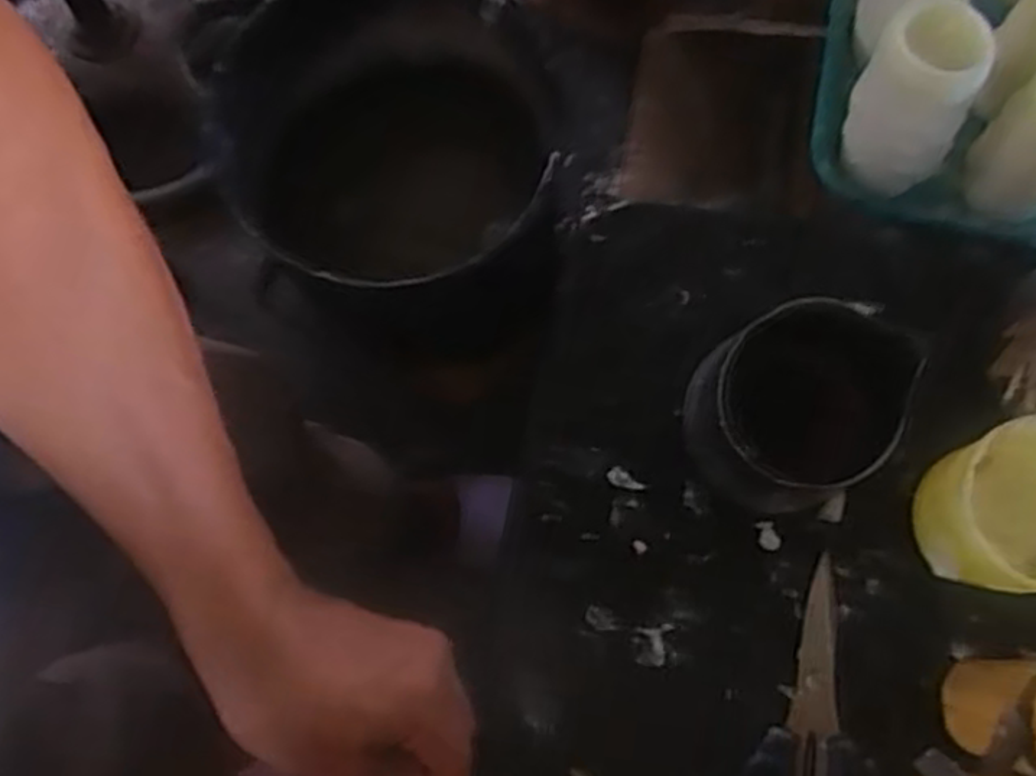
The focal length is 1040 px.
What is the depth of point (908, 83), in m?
0.52
